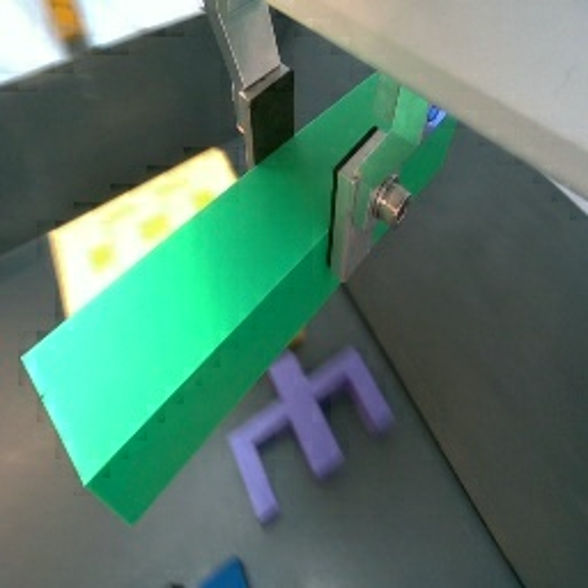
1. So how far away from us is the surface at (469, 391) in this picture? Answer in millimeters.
362 millimeters
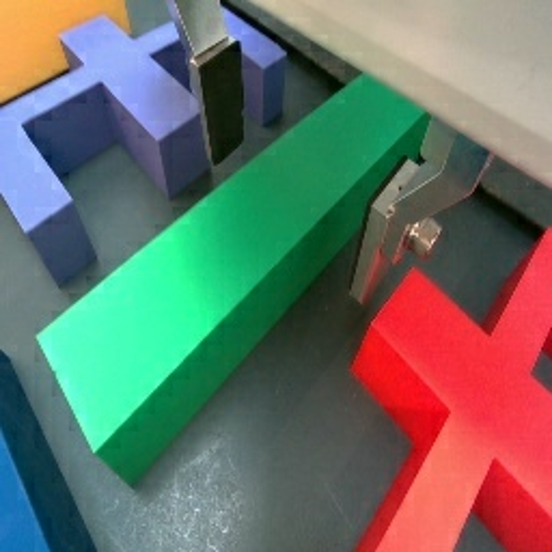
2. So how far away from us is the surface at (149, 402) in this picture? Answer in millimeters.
101 millimeters
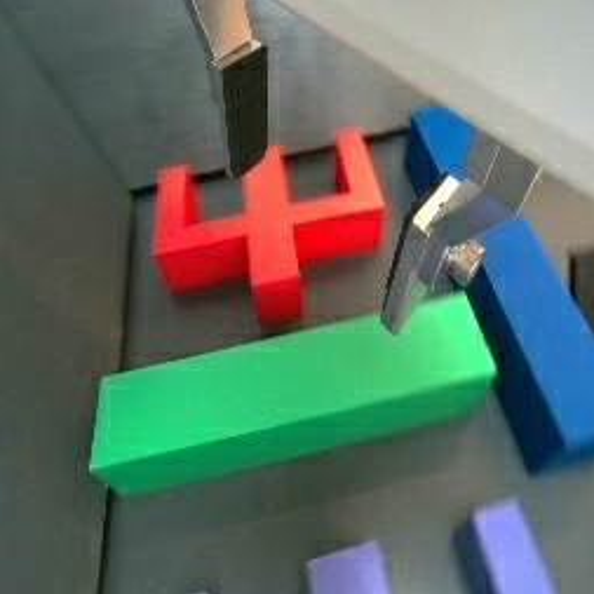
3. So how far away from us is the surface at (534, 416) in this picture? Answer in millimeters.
182 millimeters
